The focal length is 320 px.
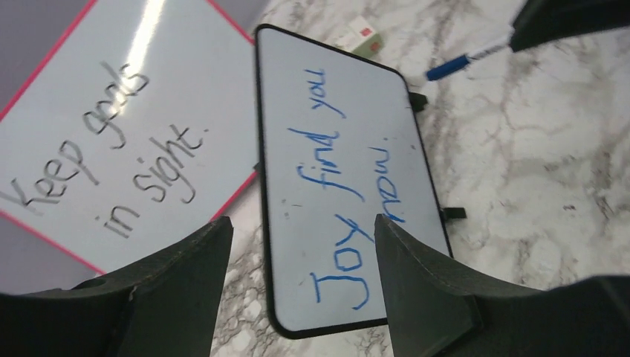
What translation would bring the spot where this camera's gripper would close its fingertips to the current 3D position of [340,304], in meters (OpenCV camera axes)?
(0.025, 0.077, 0.102)

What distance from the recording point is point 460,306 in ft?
0.201

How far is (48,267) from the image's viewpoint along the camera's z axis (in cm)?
55.9

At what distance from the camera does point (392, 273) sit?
113 millimetres

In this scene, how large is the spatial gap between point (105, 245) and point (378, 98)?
17.75 inches

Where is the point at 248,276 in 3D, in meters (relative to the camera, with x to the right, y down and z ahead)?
(-0.101, 0.137, 0.465)

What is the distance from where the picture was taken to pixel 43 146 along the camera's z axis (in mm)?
432

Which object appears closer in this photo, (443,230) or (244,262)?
(443,230)

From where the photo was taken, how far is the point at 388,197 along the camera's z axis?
0.325 meters

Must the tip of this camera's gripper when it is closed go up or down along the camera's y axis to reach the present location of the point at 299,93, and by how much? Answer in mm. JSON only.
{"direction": "up", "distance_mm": 106}

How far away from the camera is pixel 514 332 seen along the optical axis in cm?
5.0

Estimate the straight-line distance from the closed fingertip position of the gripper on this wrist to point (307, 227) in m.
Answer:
0.116

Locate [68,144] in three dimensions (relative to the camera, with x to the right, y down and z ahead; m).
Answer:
(-0.342, -0.051, 0.437)

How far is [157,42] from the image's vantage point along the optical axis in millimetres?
421

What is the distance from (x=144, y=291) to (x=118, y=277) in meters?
0.013

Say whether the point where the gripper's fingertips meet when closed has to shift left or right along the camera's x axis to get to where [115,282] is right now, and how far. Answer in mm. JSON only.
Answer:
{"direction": "left", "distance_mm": 39}

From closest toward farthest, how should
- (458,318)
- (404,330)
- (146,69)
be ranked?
(458,318) → (404,330) → (146,69)

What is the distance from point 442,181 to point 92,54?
47.3 cm

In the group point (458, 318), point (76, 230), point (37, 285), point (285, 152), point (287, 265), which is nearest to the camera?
point (458, 318)

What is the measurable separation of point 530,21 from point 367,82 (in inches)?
7.15

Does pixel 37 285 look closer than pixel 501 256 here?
No

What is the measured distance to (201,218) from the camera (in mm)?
495

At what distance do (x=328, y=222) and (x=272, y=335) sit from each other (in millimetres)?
229

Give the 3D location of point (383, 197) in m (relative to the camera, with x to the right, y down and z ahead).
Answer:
(0.065, 0.016, 0.321)

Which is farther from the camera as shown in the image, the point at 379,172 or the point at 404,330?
the point at 379,172

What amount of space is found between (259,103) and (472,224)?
26.5 centimetres

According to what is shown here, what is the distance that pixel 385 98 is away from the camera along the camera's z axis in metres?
0.388
